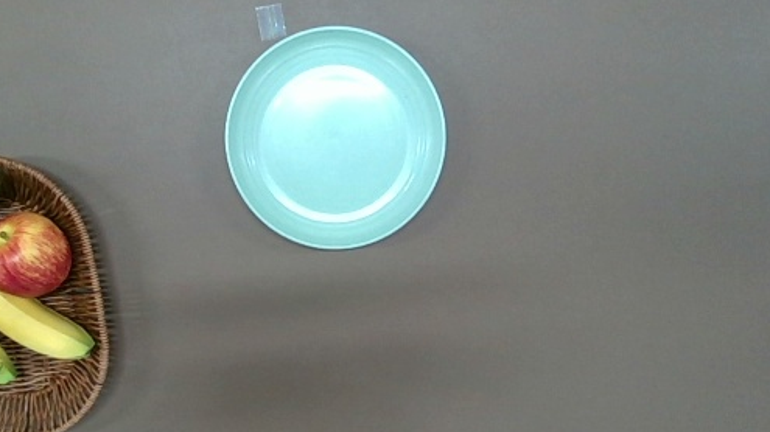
Q: Panning which way, left or right, would carry the red-yellow apple out of view before it ever reaches the centre?
A: Right
Q: If I'm setting the mint-green plate at (335, 120) down, will it need more room than the red-yellow apple?
A: Yes
Q: For the sentence 'the red-yellow apple is ___ than the mint-green plate at (335, 120)', which word would give a correct statement, smaller or bigger?
A: Smaller
Q: Would the red-yellow apple be right of centre in a horizontally flipped copy of this image?
A: Yes
